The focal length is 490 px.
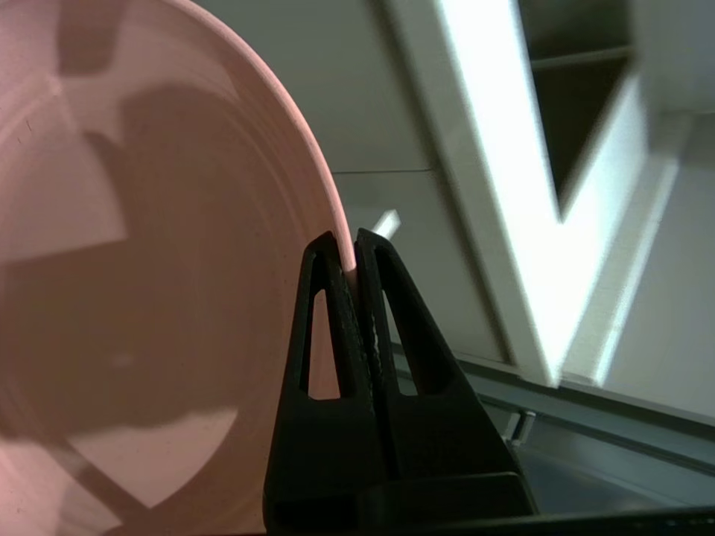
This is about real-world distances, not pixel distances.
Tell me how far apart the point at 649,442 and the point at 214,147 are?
0.588 m

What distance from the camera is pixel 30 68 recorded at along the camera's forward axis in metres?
0.154

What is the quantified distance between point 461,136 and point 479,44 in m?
0.070

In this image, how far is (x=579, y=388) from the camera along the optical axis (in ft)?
1.948

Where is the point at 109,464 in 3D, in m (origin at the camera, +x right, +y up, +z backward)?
(-0.087, -0.069, -0.162)

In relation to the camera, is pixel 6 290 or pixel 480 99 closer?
pixel 6 290

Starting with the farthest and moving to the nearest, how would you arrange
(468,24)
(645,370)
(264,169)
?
(645,370), (468,24), (264,169)

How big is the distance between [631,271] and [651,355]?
0.133 metres

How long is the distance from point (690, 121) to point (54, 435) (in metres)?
1.048

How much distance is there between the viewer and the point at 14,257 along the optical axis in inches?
6.82

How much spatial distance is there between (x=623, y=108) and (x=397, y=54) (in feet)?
1.469

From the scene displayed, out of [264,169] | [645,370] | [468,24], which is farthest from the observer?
[645,370]

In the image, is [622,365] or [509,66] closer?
[509,66]

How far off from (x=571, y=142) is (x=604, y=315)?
0.231m

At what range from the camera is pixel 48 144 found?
0.168 metres

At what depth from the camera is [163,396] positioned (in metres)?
0.164

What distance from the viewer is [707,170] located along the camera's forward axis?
784 mm

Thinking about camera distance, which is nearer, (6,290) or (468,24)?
(6,290)

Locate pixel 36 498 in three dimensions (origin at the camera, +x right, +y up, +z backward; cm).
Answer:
(-11.1, -8.0, -15.7)

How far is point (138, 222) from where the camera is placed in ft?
0.556

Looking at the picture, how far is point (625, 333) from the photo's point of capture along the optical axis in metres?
0.618

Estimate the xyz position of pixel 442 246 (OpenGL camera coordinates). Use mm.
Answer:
(93, 23, -549)

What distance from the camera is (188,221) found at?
0.164 m
